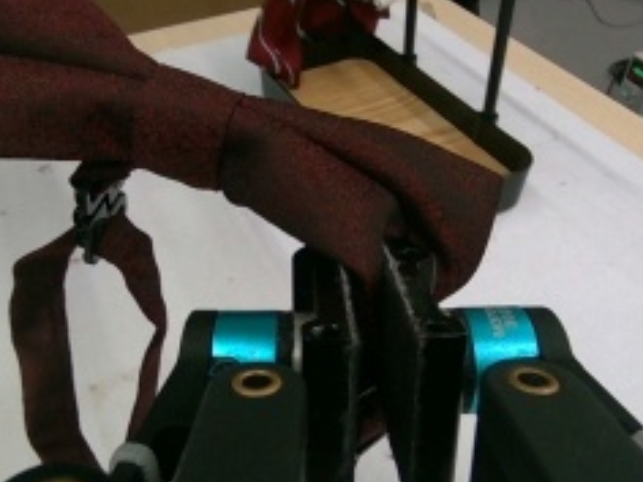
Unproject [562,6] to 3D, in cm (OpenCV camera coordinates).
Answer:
(86.3, -84.2, 219.2)

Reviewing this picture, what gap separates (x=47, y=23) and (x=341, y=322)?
0.064 m

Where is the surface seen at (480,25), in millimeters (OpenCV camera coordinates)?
(153, -208, 587)

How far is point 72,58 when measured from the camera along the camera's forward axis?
91mm

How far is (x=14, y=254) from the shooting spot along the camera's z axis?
0.334 meters

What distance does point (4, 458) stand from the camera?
24.3 centimetres

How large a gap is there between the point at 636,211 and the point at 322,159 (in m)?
0.329

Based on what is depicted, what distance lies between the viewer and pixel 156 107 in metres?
0.092

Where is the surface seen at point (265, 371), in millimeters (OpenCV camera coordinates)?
(-7, 16, 69)

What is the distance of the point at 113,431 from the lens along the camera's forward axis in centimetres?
25.2

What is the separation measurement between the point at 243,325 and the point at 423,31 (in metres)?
0.511

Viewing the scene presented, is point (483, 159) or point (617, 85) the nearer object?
point (483, 159)

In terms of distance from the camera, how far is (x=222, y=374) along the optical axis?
2.72 inches

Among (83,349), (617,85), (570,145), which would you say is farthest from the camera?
(617,85)

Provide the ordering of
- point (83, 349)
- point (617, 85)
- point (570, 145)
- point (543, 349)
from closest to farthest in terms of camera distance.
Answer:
point (543, 349)
point (83, 349)
point (570, 145)
point (617, 85)

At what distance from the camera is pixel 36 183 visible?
382 millimetres

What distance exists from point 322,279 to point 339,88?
374 millimetres

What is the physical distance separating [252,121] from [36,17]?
3.7 cm

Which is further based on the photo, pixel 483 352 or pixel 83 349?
pixel 83 349

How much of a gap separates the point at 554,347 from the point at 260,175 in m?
0.050

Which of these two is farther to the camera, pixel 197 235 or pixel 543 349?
pixel 197 235

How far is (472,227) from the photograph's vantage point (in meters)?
0.102

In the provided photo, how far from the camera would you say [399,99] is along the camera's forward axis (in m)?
0.435
